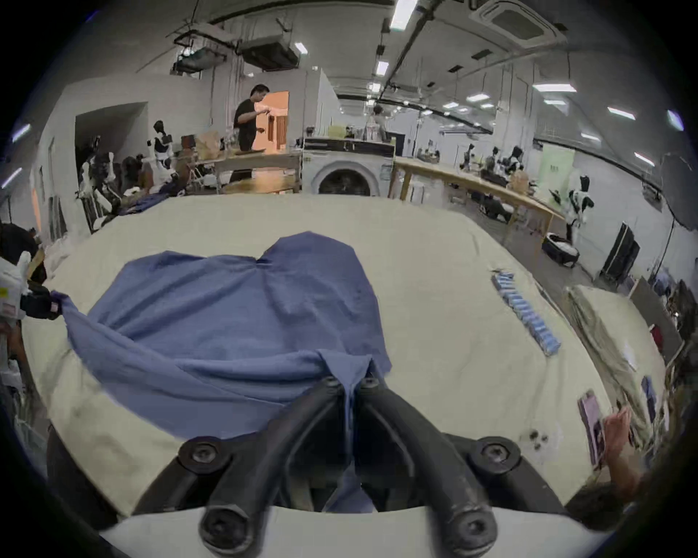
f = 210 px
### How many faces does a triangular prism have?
A triangular prism has five faces: two triangles and three quadrilaterals.

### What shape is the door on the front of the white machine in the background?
Round

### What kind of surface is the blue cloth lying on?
It is lying on a table covered with a pale, cream-coloured cloth.

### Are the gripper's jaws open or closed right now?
They are closed, pinching a bit of blue fabric between them.

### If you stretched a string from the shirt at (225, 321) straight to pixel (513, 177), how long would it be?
100.8 inches

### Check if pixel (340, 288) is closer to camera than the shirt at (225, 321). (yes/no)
no

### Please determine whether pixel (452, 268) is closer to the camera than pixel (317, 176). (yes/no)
yes

